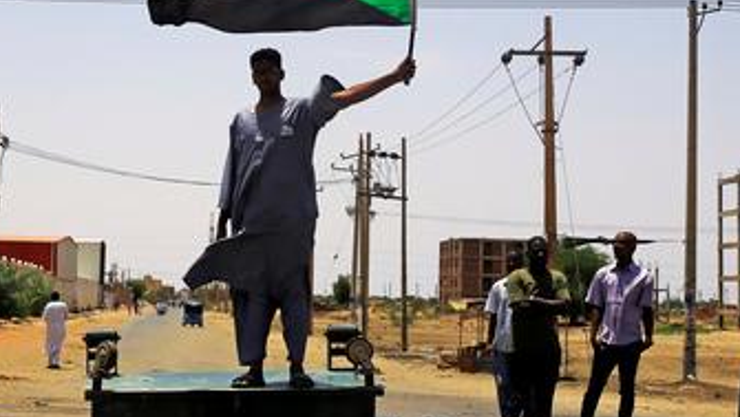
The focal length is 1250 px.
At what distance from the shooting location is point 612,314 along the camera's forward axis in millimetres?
10270

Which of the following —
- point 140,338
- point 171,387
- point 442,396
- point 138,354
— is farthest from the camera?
point 140,338

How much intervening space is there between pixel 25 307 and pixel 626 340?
54.6 metres

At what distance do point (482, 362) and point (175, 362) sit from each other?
727cm

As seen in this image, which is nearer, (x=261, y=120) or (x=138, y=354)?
(x=261, y=120)

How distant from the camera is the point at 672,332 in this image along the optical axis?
202 feet

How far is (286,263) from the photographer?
6.99 meters

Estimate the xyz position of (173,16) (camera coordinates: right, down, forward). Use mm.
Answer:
(-1156, -1129, 7307)

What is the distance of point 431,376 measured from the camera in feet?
91.9

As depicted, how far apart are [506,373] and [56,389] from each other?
1250 centimetres

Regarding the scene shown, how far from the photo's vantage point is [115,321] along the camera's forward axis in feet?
243

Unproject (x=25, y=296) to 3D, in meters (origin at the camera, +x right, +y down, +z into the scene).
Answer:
(-17.17, 4.40, 61.53)

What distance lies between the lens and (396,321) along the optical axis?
252ft

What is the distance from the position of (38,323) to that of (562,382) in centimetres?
3630

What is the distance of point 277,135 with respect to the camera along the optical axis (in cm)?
697

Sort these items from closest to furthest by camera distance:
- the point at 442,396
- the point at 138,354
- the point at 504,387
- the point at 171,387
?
the point at 171,387
the point at 504,387
the point at 442,396
the point at 138,354

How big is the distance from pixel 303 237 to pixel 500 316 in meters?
3.80

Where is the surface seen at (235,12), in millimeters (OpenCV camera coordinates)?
(-779, -1135, 7190)

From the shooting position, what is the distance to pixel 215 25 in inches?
285

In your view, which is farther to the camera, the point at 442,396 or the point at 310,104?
the point at 442,396

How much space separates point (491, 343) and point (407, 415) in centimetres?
559

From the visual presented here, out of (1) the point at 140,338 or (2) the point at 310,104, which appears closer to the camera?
(2) the point at 310,104

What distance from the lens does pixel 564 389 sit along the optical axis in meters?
23.4
